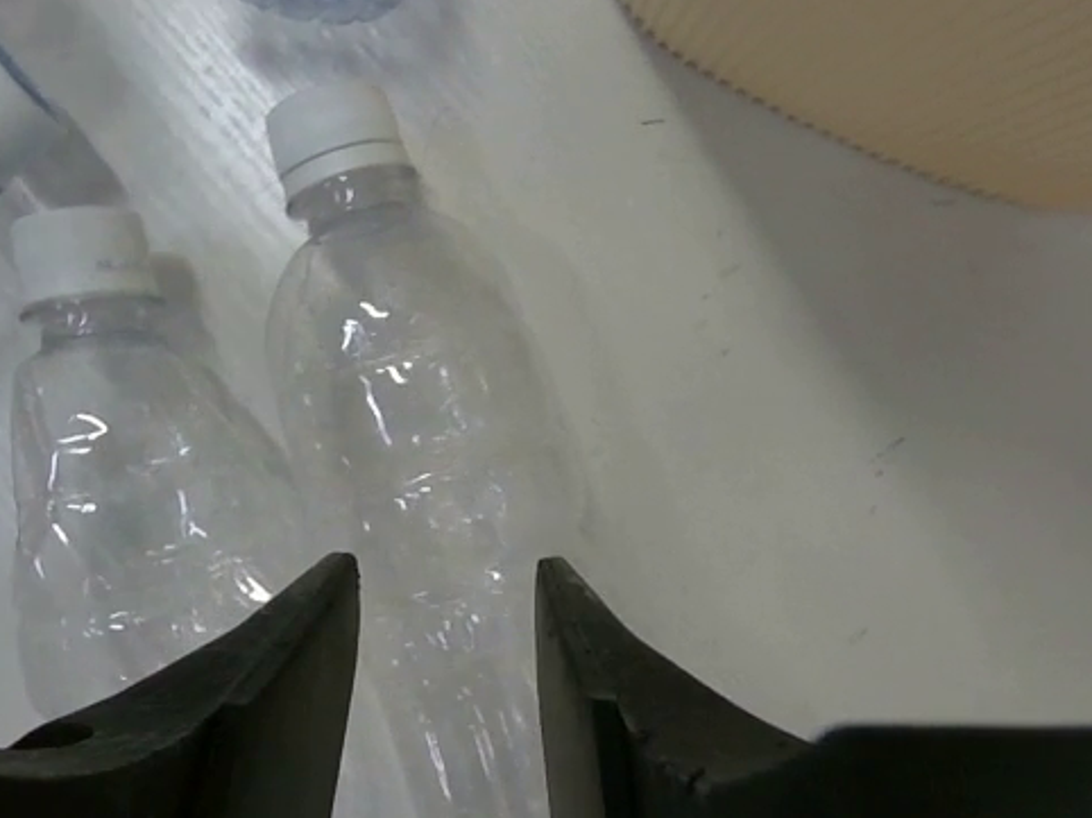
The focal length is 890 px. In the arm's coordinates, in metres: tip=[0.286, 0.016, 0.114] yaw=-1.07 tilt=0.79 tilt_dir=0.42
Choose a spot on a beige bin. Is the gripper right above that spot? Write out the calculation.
Beige bin: pixel (1004, 62)
Going straight down, the gripper lands at: (431, 507)
Error right in the image ≈ 0.117 m
Error up in the image ≈ 0.099 m
Image right, in the arm's axes = (cos(yaw), sin(yaw)) = (cos(-1.07), sin(-1.07)) = (0.480, -0.877)
Image up, in the arm's axes = (-sin(yaw), cos(yaw)) = (0.877, 0.480)
Move = error right × image right + error up × image up = 0.117 × (0.480, -0.877) + 0.099 × (0.877, 0.480) = (0.143, -0.055) m
Goal = tip + move = (0.286, 0.016) + (0.143, -0.055) = (0.429, -0.039) m
Distance to move = √(0.143² + (-0.055)²) = 0.153 m
Lined up (within 0.02 m)? 0.153 ≥ 0.02, so no
